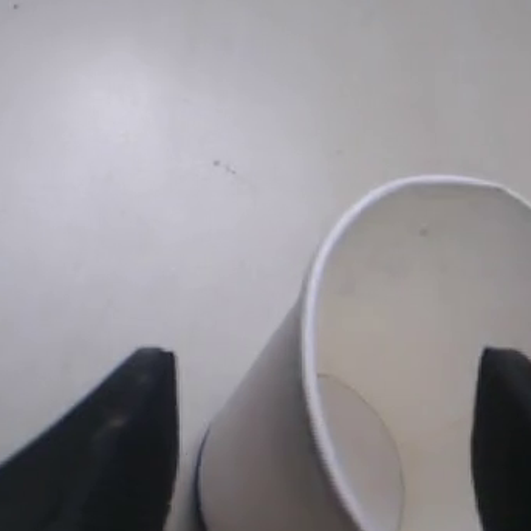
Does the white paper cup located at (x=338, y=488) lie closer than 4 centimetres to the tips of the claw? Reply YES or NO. YES.
